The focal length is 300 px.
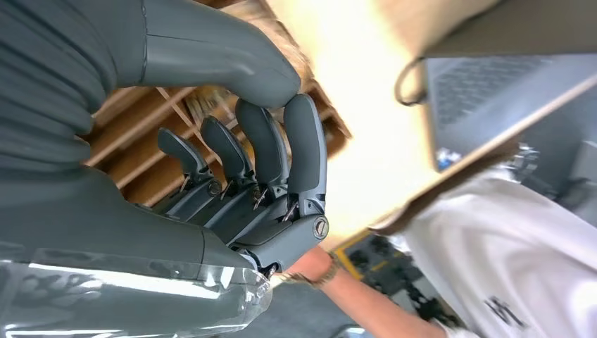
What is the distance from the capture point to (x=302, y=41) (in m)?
0.350

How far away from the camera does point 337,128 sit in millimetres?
276
